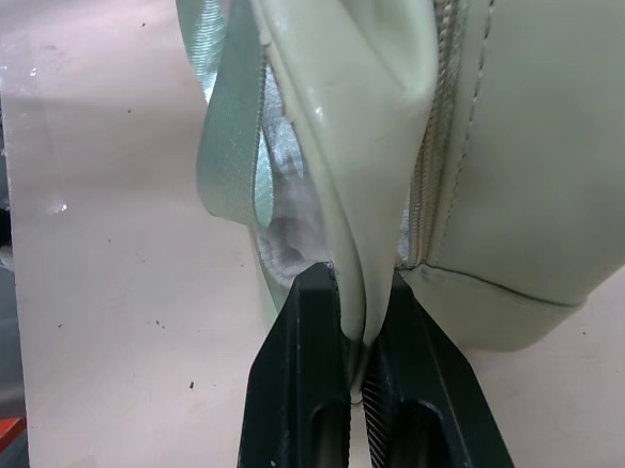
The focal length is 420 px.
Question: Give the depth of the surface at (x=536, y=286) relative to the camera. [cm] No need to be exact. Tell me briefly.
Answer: The estimated depth of the surface at (x=536, y=286) from the camera is 11 centimeters.

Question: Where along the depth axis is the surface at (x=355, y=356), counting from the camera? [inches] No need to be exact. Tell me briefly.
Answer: The range from the camera to the surface at (x=355, y=356) is 3 inches.

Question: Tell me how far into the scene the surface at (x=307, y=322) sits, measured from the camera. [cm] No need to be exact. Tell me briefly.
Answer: From the lens, the surface at (x=307, y=322) is about 7 centimeters away.

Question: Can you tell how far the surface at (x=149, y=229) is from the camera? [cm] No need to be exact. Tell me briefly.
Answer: Seen from the camera, the surface at (x=149, y=229) lies at a depth of 22 centimeters.

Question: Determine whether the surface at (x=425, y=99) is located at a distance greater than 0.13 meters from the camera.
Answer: No

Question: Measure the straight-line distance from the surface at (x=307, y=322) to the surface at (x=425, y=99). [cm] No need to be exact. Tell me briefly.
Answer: The surface at (x=425, y=99) lies at a distance from the surface at (x=307, y=322) of about 4 centimeters.

